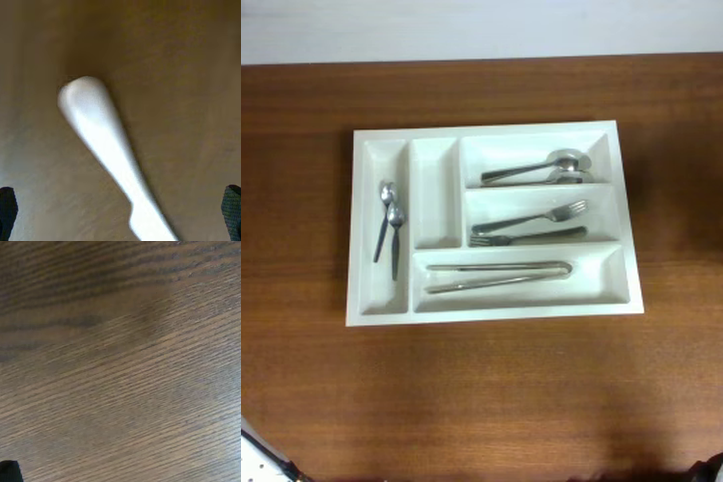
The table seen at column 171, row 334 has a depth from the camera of 17cm.
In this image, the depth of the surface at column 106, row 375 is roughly 18cm.
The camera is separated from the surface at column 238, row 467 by 18cm.
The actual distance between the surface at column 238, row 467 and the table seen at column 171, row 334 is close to 9cm.
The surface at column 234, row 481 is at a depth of 18cm.
